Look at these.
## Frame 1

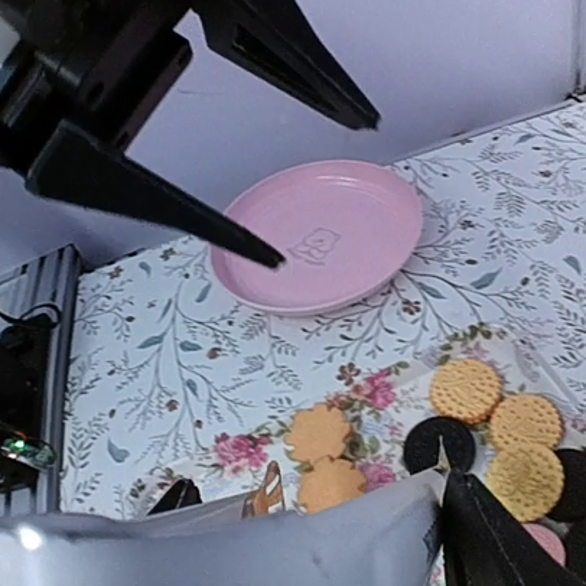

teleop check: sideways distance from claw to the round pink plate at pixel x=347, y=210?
1.1 in right
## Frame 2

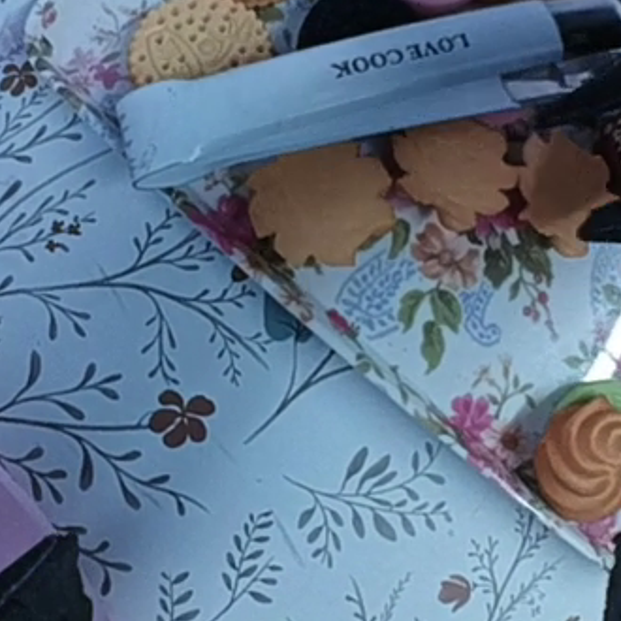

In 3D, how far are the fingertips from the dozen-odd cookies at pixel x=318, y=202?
4.7 in
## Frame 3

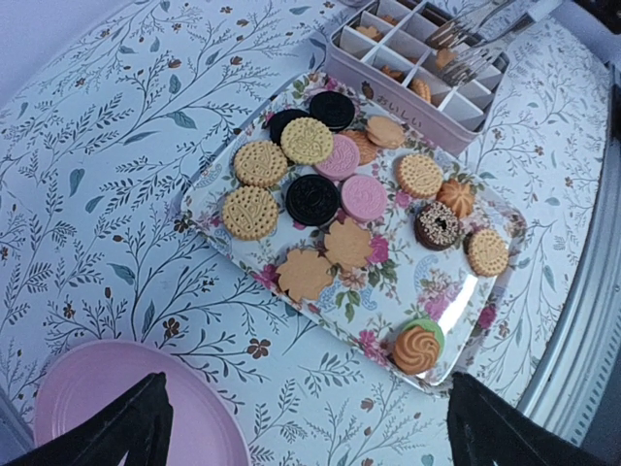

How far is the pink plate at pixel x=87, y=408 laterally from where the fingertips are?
7.5 in left
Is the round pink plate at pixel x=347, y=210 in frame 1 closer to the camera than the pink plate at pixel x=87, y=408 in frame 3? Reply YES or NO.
NO
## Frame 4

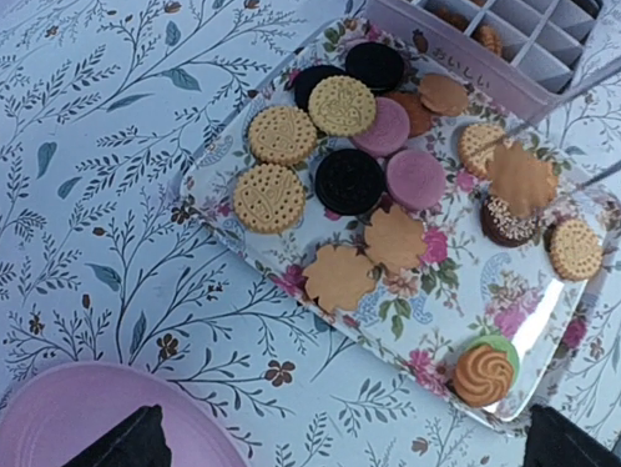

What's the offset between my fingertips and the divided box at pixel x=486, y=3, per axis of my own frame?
4.5 in right / 4.6 in up / 11.4 in forward
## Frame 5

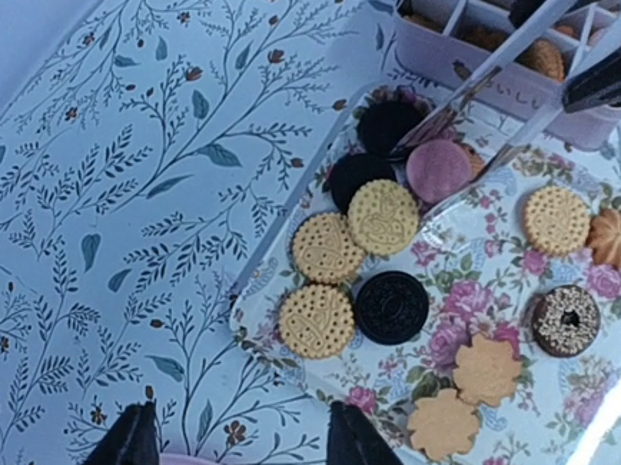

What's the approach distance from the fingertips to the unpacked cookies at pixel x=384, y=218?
7.7 in
